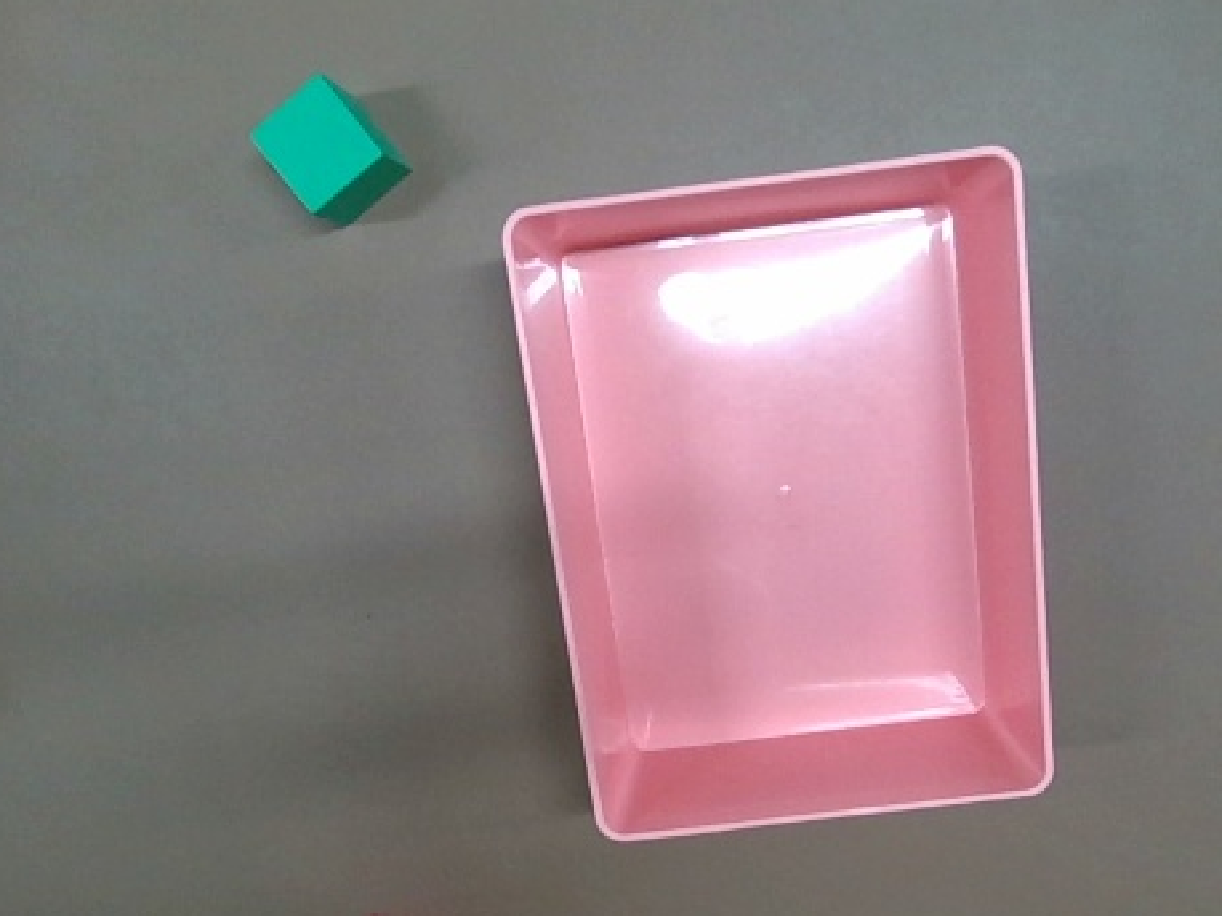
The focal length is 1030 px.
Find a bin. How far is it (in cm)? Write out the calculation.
Pixel: (1005, 459)
Edges: (548, 531), (1037, 468)
Size in pixels = √((1037 − 548)² + (531 − 468)²) = 493 px
True size ≈ 24.4 cm
Distance from the camera = focal length × true size / size in pixels = 1030 × 24.4 / 493 = 51.0 cm
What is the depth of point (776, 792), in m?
0.574
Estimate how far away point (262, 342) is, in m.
0.584
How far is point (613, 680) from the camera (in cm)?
60.8
